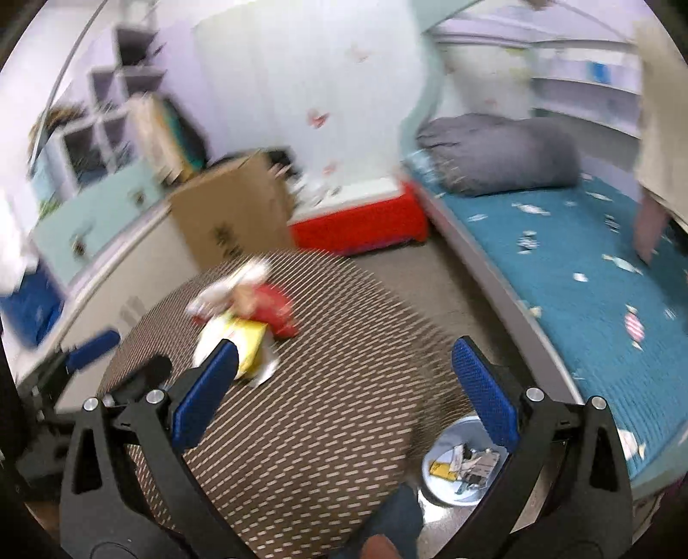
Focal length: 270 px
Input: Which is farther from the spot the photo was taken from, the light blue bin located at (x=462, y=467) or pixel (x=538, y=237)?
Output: pixel (x=538, y=237)
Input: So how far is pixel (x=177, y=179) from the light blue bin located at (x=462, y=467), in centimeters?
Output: 176.1 cm
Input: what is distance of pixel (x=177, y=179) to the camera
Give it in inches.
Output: 45.8 in
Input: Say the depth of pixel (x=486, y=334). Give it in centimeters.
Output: 101.4 cm
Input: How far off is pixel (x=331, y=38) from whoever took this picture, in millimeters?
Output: 1177 mm
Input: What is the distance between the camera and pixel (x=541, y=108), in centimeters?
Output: 131.5 cm
